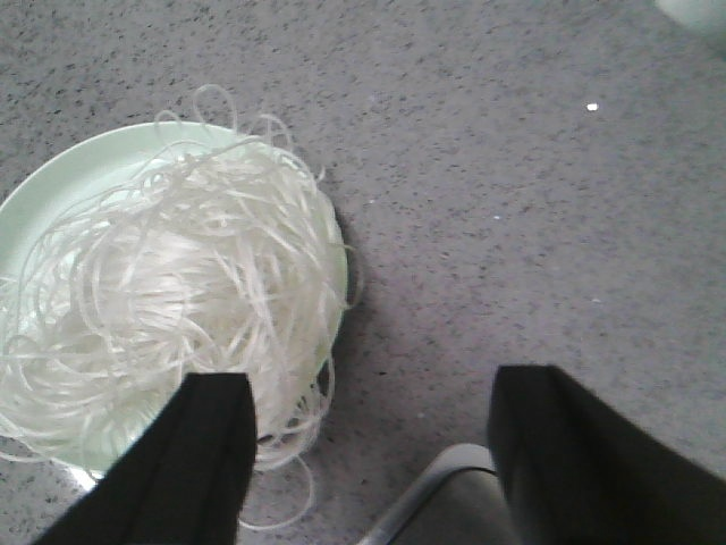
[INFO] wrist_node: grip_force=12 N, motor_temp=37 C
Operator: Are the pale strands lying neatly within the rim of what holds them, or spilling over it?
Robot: Some of the strands are spilling over the rim.
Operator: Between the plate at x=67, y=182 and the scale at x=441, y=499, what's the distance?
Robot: Somewhere around 24.4 centimeters.
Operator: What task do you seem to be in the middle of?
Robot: Handling or serving thin noodles
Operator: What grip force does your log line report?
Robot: 12 N
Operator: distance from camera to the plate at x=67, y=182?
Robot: Around 29.4 centimeters.
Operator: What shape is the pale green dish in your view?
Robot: Round
